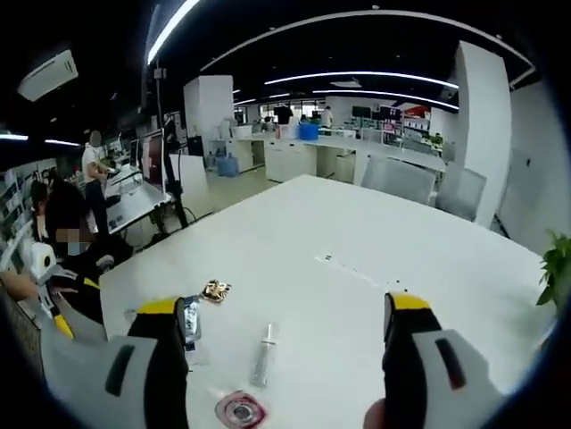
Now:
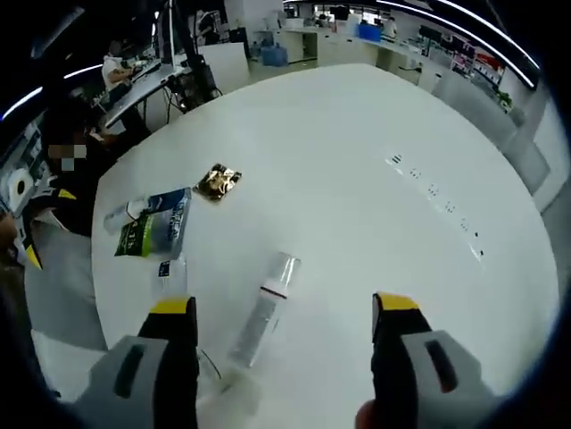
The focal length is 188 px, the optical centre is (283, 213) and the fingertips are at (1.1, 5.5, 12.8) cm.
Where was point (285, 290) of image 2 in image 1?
[273, 340]
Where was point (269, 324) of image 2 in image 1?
[269, 359]
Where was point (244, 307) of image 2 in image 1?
[250, 355]
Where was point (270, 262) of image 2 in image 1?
[262, 330]
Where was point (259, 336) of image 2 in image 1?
[265, 365]
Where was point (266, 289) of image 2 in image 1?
[264, 341]
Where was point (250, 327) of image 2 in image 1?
[260, 363]
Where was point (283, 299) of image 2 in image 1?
[273, 345]
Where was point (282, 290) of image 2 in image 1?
[272, 340]
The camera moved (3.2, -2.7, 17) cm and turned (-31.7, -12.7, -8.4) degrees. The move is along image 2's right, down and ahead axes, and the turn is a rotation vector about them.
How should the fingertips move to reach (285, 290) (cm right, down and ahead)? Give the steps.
Same point in image 1: (273, 340)
Lens distortion: too large to triangulate
Depth ≈ 16.6 cm
Right of the camera ≈ 0.1 cm
Down from the camera ≈ 7.2 cm
Offset = (right, down, depth) − fingertips = (0.1, 7.2, 16.6) − (1.1, 5.5, 12.8) = (-1.0, 1.7, 3.8) cm
Would closing now pinch that exact spot? no
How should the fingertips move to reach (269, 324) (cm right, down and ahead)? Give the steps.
Same point in image 1: (269, 359)
Lens distortion: too large to triangulate
Depth ≈ 14.8 cm
Right of the camera ≈ -1.2 cm
Down from the camera ≈ 10.0 cm
Offset = (right, down, depth) − fingertips = (-1.2, 10.0, 14.8) − (1.1, 5.5, 12.8) = (-2.3, 4.5, 2.0) cm
Would closing now pinch that exact spot? no
